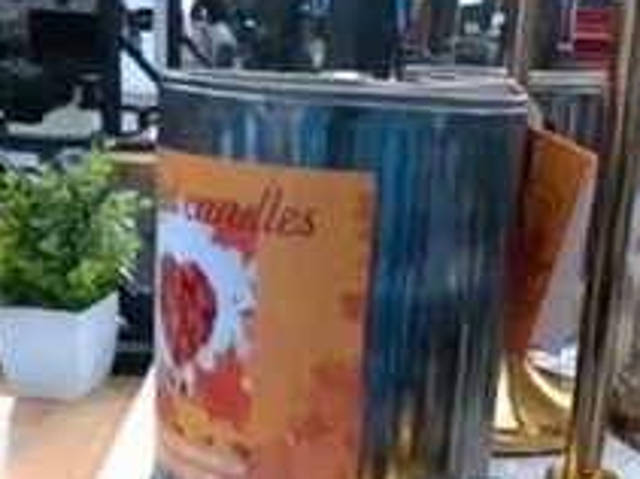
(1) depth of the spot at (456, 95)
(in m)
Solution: That's 0.178 m.
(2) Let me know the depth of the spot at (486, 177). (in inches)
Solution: 7.2 in or so.
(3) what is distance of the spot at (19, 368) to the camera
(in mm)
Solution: That's 679 mm.
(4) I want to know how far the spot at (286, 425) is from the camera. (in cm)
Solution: I'd say 18.1 cm.
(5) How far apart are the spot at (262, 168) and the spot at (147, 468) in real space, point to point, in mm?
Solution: Approximately 91 mm.
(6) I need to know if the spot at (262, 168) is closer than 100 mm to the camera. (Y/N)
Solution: N.
